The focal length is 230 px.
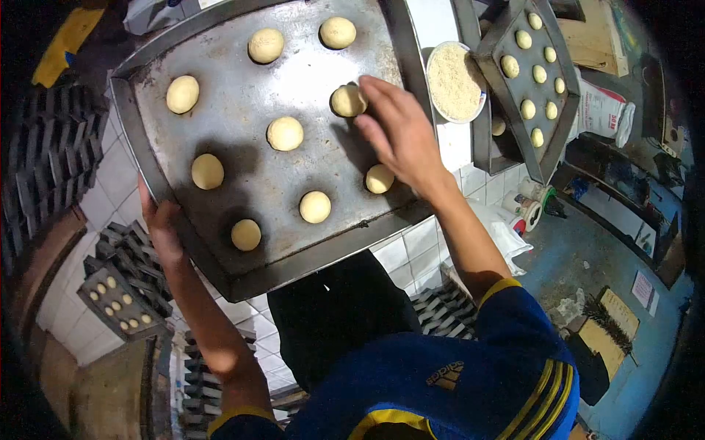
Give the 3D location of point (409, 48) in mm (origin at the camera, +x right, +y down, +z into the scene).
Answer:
(99, -302, 300)

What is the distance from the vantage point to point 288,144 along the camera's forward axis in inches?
11.87

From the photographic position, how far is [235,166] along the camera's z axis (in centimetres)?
30.5

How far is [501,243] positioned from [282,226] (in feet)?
4.954

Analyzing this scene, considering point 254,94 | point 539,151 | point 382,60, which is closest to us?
point 254,94

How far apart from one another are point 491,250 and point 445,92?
277 mm

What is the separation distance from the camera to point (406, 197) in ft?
1.464

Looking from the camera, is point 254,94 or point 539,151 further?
point 539,151

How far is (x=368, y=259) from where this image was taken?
1.948ft

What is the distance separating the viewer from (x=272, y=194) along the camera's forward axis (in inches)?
13.82

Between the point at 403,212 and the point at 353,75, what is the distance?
27.9 centimetres

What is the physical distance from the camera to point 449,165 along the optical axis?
1.507 ft

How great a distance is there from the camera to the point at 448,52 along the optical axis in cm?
28.1

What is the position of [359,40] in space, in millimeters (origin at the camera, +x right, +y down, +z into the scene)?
(12, -293, 279)

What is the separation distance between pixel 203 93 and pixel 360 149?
10.78 inches

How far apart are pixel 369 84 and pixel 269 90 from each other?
14.5 centimetres

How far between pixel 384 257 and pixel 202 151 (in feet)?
4.806

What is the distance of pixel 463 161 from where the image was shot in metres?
0.471

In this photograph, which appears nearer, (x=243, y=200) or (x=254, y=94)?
(x=254, y=94)

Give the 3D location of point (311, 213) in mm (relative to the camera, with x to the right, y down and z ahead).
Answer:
(-65, -16, 364)

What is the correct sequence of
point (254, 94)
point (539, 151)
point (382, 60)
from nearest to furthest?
1. point (254, 94)
2. point (382, 60)
3. point (539, 151)

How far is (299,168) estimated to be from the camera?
34.7 cm
